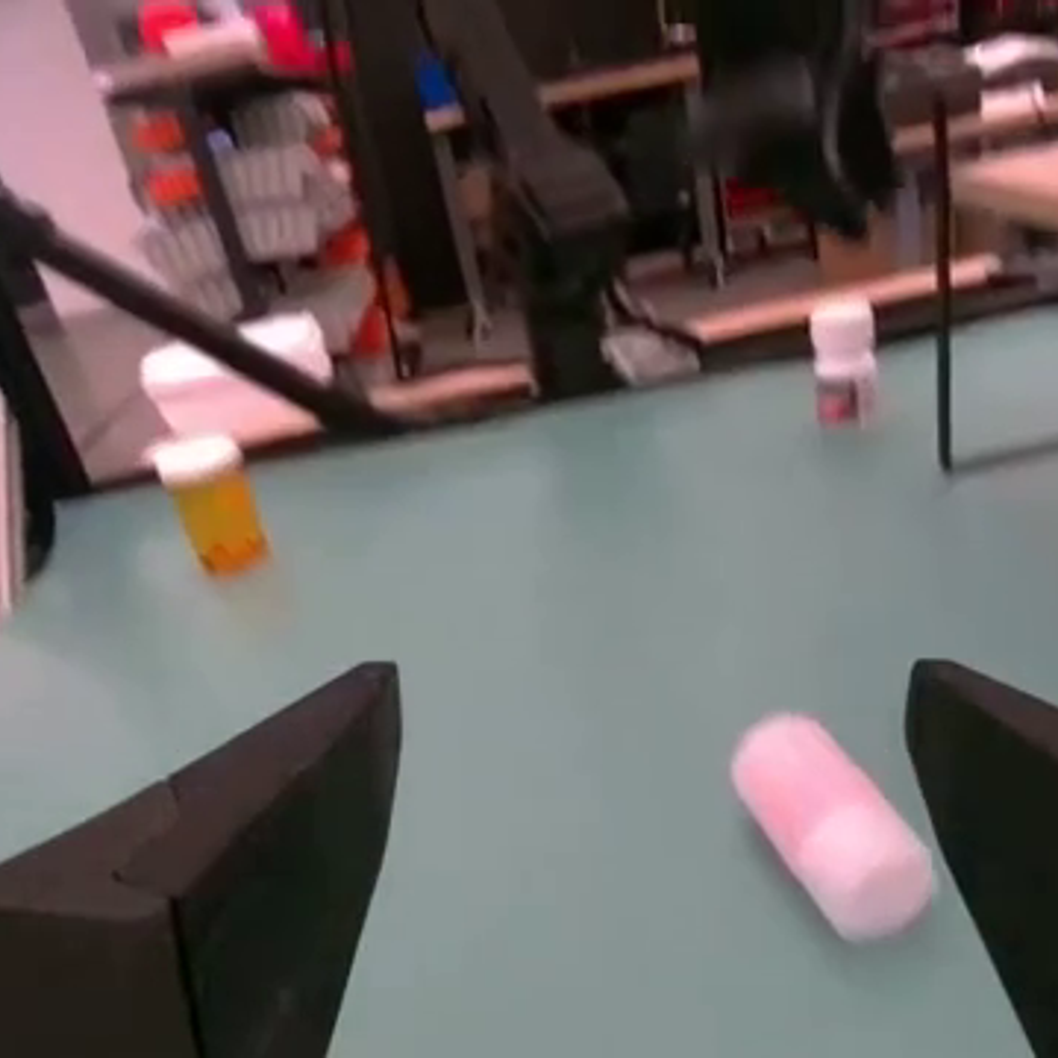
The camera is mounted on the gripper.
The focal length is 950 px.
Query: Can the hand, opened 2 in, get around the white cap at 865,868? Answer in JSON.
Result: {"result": true}
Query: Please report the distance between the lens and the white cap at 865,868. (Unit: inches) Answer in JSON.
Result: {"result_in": 9.4}
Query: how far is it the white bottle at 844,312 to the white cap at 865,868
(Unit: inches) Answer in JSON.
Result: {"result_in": 14.2}
